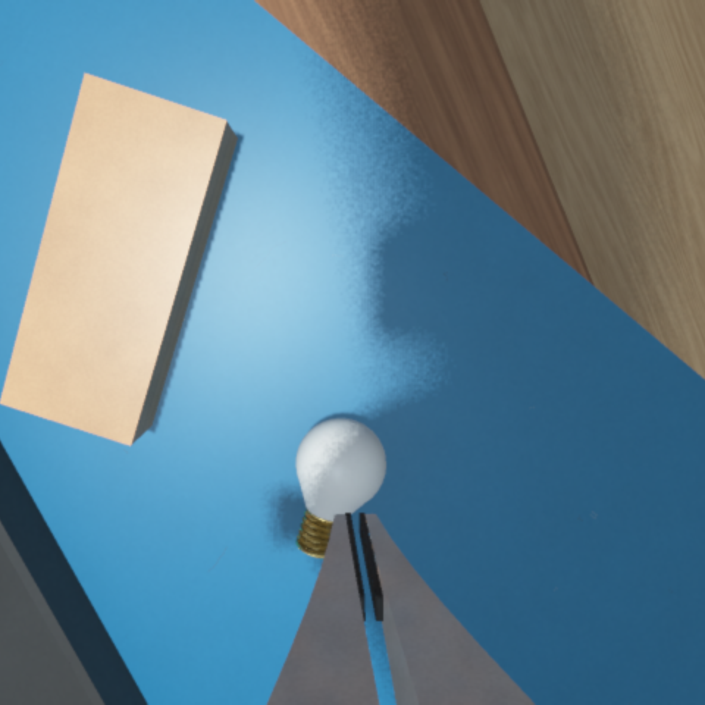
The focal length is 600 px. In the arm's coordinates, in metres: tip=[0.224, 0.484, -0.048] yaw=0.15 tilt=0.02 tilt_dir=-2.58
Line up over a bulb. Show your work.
Bulb: pixel (335, 476)
Going straight down, the gripper lands at: (348, 474)
Gap right in the picture ≈ -0.004 m
Gap up in the picture ≈ 0.000 m
Picture right, in the arm's axes = (cos(yaw), sin(yaw)) = (cos(0.15), sin(0.15)) = (0.989, 0.149)
Picture up, in the arm's axes = (-sin(yaw), cos(yaw)) = (-0.149, 0.989)
Move = gap right * picture right + gap up * picture up = -0.004 * (0.989, 0.149) + 0.000 * (-0.149, 0.989) = (-0.004, -0.001) m
New position = tip + move = (0.224, 0.484) + (-0.004, -0.001) = (0.220, 0.483) m
Length of the move = sqrt((-0.004)^2 + (-0.001)^2) = 0.004 m
Lined up before the move (within 0.02 m)? 0.004 < 0.02, so yes
